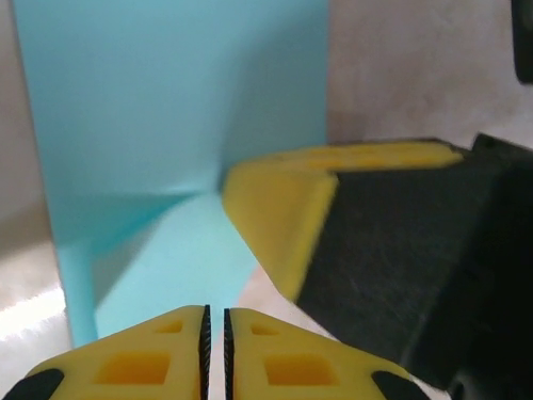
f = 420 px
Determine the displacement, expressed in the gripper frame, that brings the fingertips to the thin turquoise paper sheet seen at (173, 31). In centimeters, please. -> left by 1.2cm; up by 5.7cm; forward by 5.0cm
